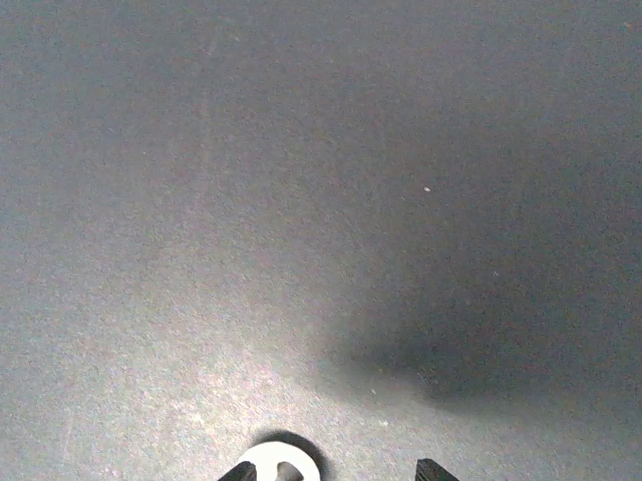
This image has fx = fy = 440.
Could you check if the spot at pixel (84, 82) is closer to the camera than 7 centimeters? no
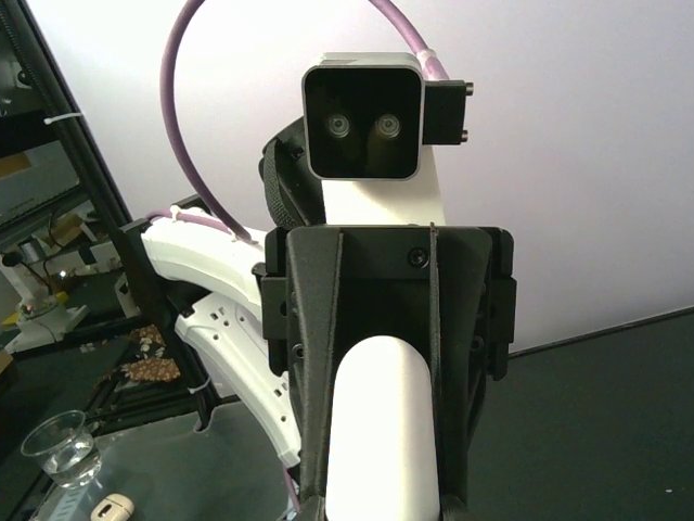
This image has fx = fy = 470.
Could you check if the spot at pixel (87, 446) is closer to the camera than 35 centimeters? no
